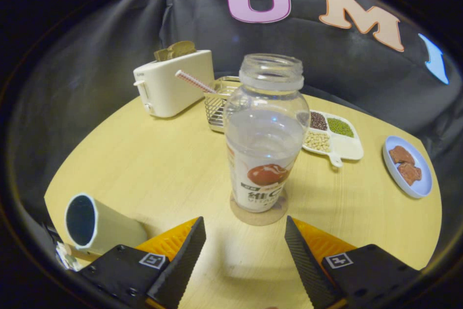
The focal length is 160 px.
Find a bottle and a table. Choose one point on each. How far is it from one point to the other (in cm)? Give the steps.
Bottle: pixel (265, 134), depth ≈ 9.0 cm
Table: pixel (149, 164), depth ≈ 26.7 cm
Offset in the image plane ≈ 20.7 cm
Depth offset = 26.7 - 9.0 = 17.7 cm
Straight-line distance = √(offset in the image plane² + depth offset²) = √(20.7² + 17.7²) = 27.2 cm
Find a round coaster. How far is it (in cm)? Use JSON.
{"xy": [258, 215], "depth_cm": 20.2}
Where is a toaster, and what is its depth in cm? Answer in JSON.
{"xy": [173, 82], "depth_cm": 30.4}
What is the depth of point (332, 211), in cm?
20.7
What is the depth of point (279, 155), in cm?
10.2
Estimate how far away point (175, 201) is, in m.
0.219
